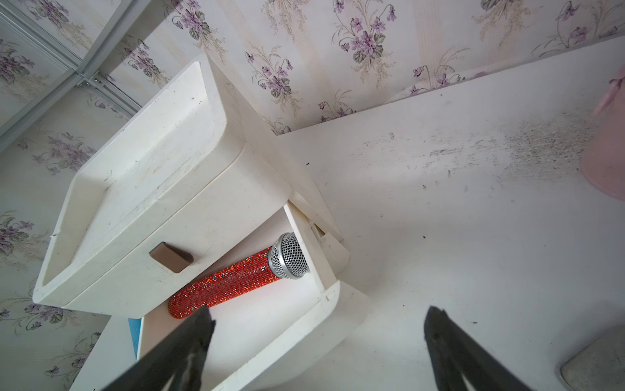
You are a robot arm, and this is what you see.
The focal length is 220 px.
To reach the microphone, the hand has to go left.
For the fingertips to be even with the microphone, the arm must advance 12.5 cm.
